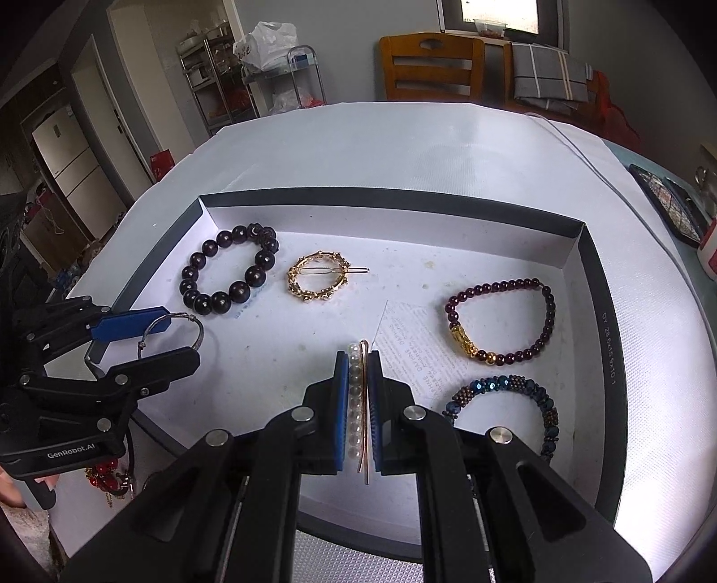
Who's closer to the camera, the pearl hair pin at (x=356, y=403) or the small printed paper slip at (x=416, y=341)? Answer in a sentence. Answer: Comparing the pearl hair pin at (x=356, y=403) with the small printed paper slip at (x=416, y=341), the nearer to the camera is the pearl hair pin.
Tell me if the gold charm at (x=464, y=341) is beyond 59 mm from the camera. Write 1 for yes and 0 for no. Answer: 1
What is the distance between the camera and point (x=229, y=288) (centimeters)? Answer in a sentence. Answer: Measured from the camera, point (x=229, y=288) is 16.5 cm away.
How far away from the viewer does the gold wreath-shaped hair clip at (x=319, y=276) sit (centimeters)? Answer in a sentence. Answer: The gold wreath-shaped hair clip at (x=319, y=276) is at a depth of 17.3 cm.
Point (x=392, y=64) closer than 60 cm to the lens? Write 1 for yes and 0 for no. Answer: 0
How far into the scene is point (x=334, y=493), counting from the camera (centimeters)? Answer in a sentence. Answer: The distance from the camera to point (x=334, y=493) is 9.8 cm.
